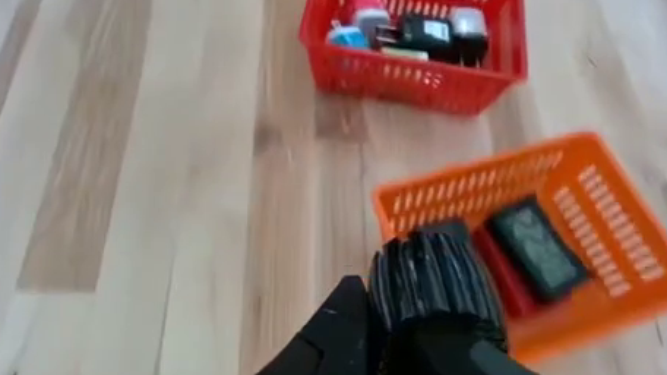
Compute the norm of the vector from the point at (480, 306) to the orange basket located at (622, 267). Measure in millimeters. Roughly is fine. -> 258
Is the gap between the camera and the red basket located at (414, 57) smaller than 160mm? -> No
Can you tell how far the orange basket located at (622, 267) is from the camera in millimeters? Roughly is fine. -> 290
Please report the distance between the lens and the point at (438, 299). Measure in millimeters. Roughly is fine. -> 83
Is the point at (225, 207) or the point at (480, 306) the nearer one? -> point at (480, 306)
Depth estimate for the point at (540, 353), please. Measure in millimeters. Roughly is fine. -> 229
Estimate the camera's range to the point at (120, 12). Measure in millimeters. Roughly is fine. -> 391
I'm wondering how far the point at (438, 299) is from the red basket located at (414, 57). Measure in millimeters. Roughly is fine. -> 258
